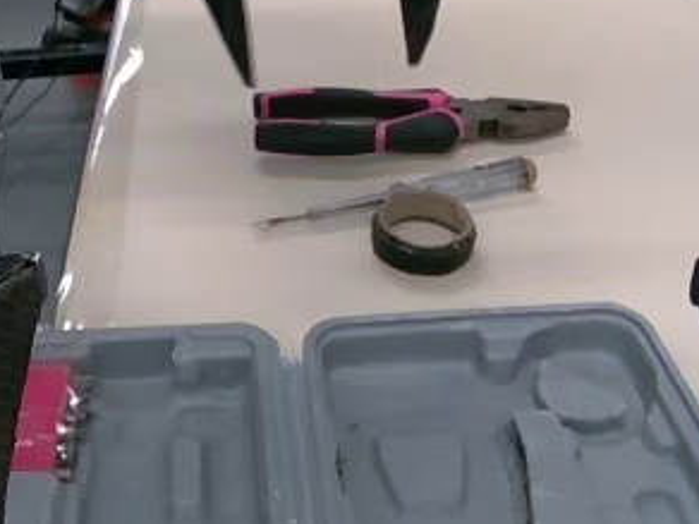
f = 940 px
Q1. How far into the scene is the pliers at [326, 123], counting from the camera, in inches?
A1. About 17.1 in.

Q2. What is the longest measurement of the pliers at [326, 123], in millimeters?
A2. It's about 148 mm long.

